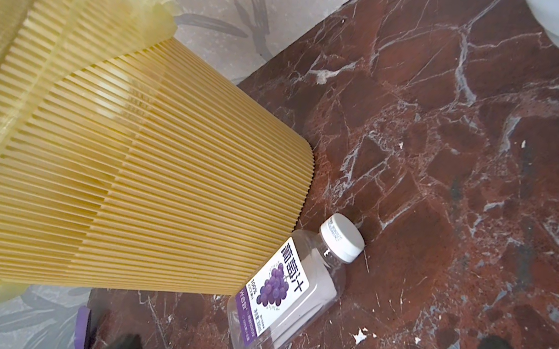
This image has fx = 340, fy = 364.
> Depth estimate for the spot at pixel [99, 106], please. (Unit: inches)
9.3 inches
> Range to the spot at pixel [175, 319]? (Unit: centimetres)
50.7 centimetres
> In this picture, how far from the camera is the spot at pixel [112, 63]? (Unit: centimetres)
23.6 centimetres
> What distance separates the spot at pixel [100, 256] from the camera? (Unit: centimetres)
27.6 centimetres
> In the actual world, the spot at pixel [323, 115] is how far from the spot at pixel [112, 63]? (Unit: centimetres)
24.7 centimetres
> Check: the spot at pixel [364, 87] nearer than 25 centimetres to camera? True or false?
false
